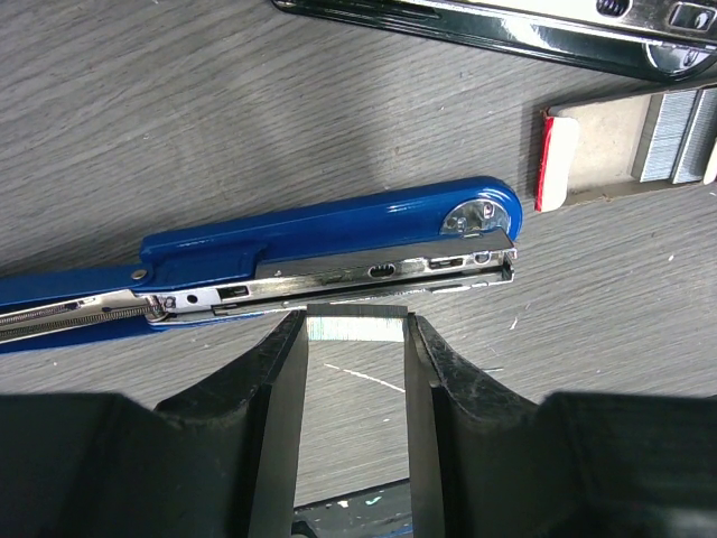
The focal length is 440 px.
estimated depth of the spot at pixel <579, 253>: 0.20 m
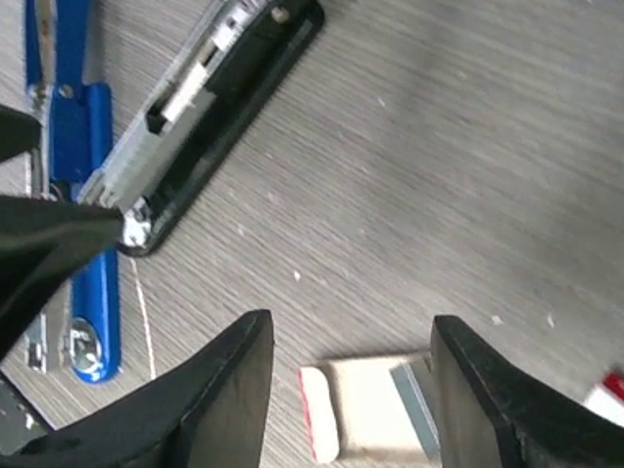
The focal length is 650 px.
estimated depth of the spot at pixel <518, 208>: 0.21 m
